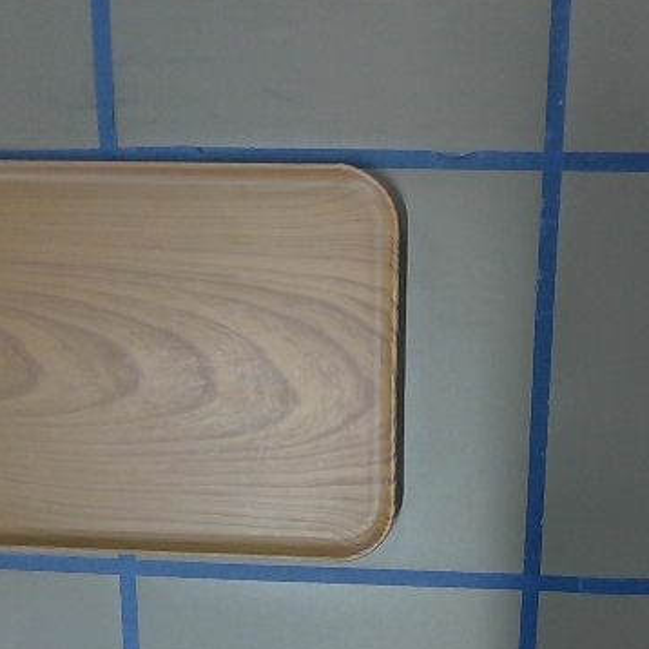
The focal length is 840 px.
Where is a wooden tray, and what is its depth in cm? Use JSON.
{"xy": [122, 356], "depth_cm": 48.1}
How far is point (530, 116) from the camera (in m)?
0.445
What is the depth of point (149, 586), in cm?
50.8
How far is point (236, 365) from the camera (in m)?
0.478
